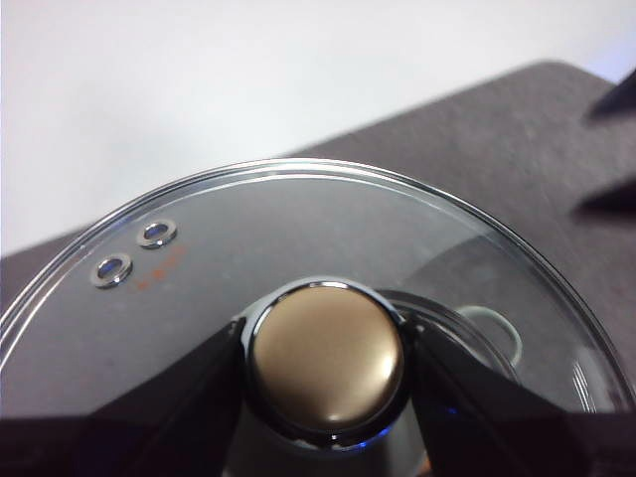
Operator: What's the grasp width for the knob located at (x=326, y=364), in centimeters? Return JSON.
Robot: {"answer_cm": 4.2}
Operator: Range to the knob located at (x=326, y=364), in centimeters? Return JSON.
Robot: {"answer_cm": 11.0}
